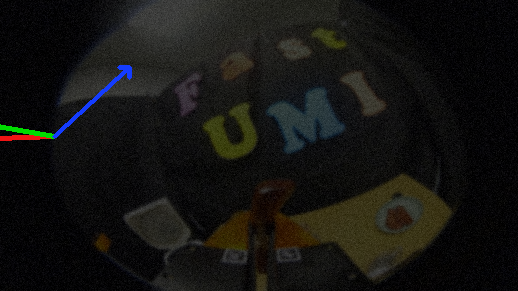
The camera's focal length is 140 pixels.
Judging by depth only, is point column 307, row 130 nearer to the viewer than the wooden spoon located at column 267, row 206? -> No
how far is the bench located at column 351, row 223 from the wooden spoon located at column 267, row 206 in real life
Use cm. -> 57.5 centimetres
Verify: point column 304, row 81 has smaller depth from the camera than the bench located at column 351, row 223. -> No
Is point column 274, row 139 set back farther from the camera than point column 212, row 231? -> No
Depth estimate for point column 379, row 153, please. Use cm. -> 53.6 centimetres
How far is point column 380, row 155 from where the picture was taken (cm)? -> 53.4 centimetres
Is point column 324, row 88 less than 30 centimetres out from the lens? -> No
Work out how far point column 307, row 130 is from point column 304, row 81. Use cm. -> 32.1 centimetres
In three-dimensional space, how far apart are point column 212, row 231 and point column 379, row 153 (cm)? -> 139.5 centimetres
